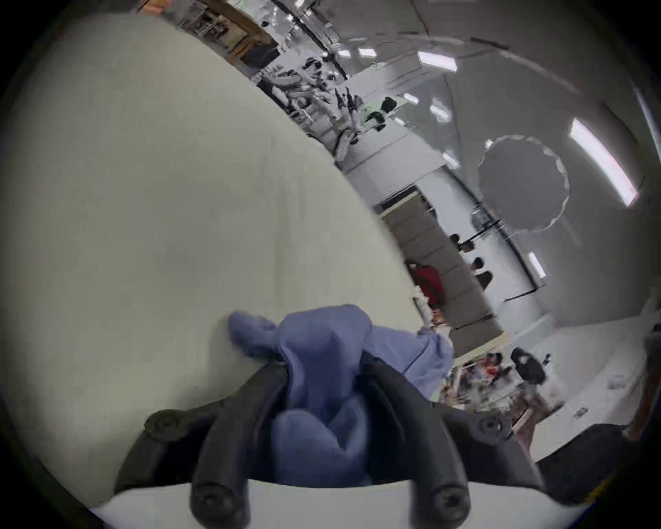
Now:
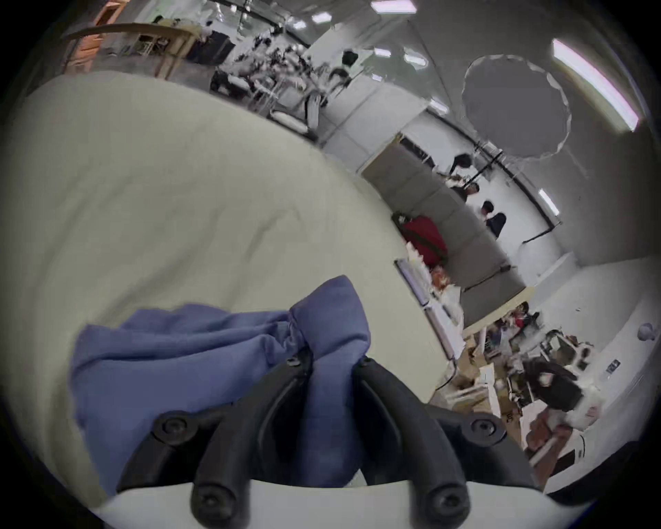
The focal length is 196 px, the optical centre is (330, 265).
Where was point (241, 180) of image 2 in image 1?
[350, 217]
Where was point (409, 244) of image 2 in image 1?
[417, 287]
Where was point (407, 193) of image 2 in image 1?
[419, 244]
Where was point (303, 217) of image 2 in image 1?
[378, 254]
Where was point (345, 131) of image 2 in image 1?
[365, 169]
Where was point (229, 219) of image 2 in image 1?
[359, 247]
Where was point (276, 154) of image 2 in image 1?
[350, 196]
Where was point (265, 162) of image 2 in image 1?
[350, 203]
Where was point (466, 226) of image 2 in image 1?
[464, 279]
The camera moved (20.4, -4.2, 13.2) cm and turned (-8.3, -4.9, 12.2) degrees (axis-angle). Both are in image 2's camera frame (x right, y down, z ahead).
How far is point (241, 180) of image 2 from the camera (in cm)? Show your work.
In image 1: (350, 217)
Lens distortion: too large to triangulate
Estimated depth ≈ 29.2 cm
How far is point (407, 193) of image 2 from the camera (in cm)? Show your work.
In image 1: (419, 244)
Lens distortion: too large to triangulate
Estimated depth ≈ 97.7 cm
